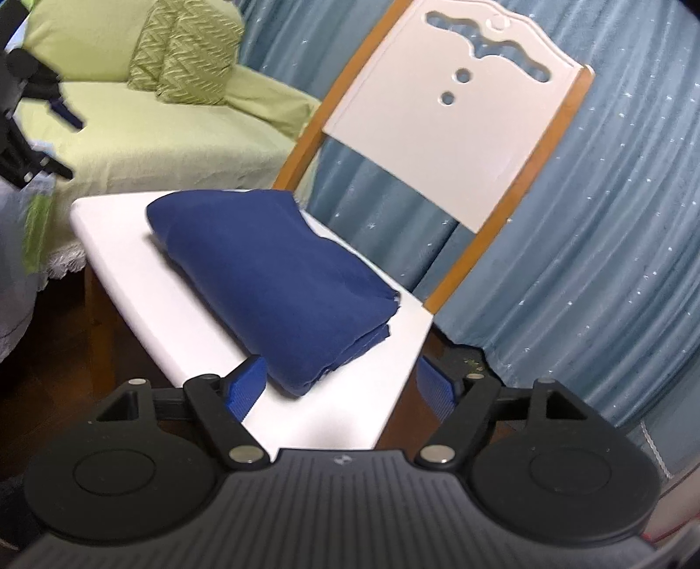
pixel (x=479, y=207) camera range: 48 centimeters
distance camera to pixel (x=157, y=87): 80 centimeters
pixel (x=111, y=233) distance to camera: 28 centimeters
pixel (x=524, y=225) or pixel (x=330, y=98) farther away: Pixel (x=524, y=225)
distance camera to pixel (x=441, y=353): 137 centimeters
